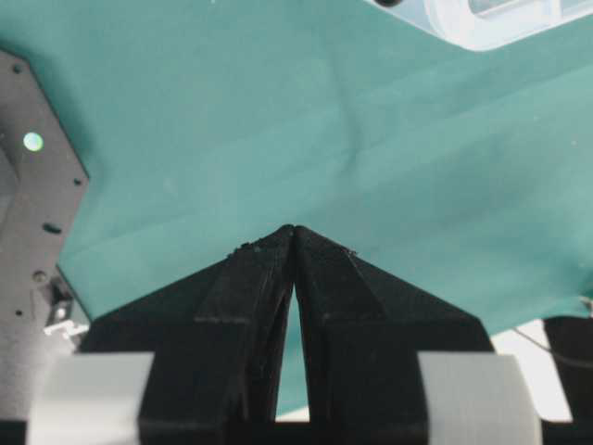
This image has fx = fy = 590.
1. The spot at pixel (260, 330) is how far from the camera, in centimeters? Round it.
It's roughly 11 cm from the lens.
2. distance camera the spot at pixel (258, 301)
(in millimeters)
I'd estimate 107 mm.
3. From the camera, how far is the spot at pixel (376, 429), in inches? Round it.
Looks like 3 in.
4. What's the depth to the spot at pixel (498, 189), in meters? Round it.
The spot at pixel (498, 189) sits about 0.49 m away.
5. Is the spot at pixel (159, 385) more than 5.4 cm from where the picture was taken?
Yep.
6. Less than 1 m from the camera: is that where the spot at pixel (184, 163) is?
Yep.
